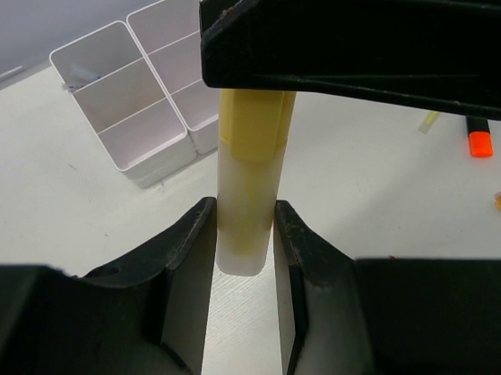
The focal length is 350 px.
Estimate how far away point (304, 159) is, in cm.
48.3
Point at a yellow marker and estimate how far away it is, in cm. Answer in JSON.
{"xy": [254, 115], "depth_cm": 10.7}
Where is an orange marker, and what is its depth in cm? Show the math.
Position in the image: (479, 129)
Opposite edges: (469, 138), (490, 135)
Size in the image = √((490 - 469)² + (138 - 135)²) = 21 px
Physical size ≈ 2.8 cm
Depth = focal length × physical size / size in the image = 350 × 2.8 / 21 = 46.7 cm
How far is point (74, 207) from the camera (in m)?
0.468
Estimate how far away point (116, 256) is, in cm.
44.0
